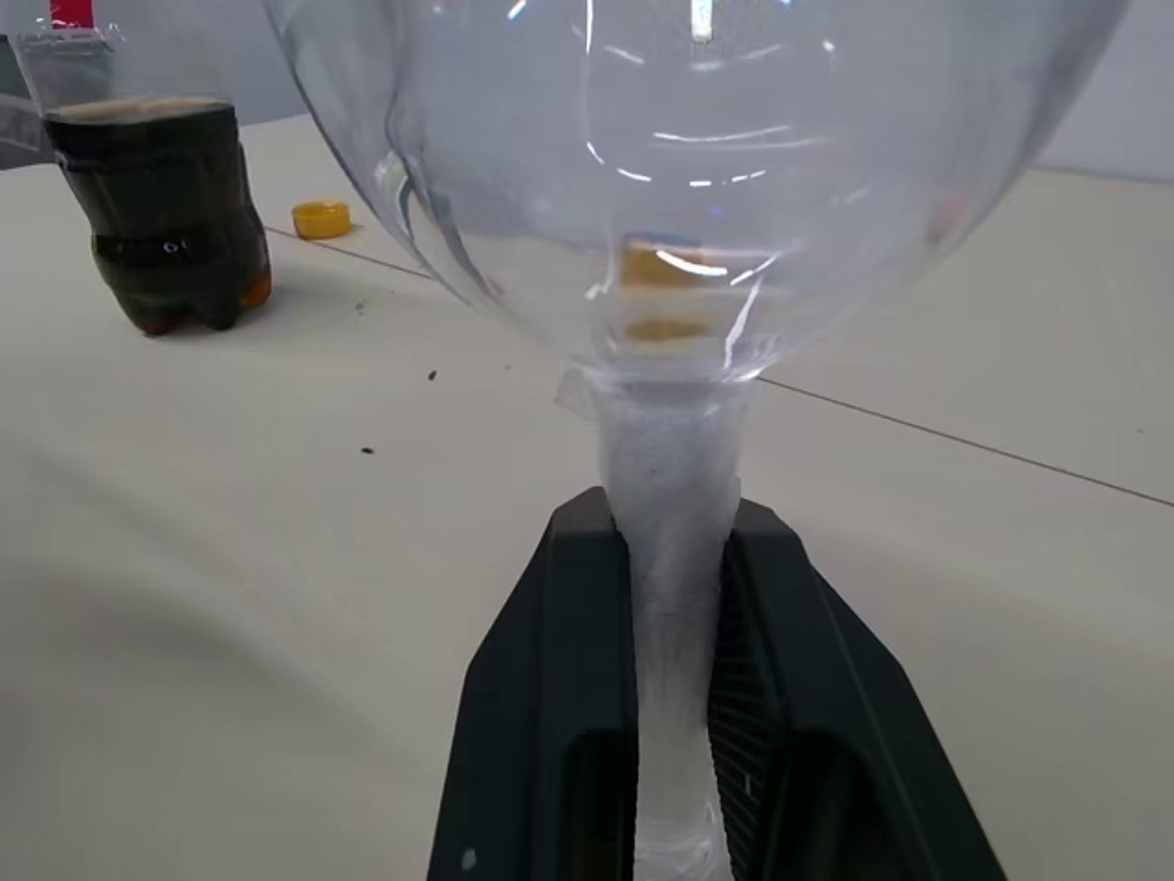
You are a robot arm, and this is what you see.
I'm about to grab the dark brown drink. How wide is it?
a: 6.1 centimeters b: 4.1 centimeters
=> a: 6.1 centimeters
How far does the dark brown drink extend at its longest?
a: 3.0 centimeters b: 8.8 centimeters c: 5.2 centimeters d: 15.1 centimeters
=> b: 8.8 centimeters
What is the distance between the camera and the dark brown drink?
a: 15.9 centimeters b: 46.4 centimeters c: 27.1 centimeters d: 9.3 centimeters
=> c: 27.1 centimeters
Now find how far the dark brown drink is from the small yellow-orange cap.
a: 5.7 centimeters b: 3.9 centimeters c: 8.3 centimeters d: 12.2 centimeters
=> d: 12.2 centimeters
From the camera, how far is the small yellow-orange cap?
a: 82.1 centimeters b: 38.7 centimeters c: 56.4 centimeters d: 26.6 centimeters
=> b: 38.7 centimeters
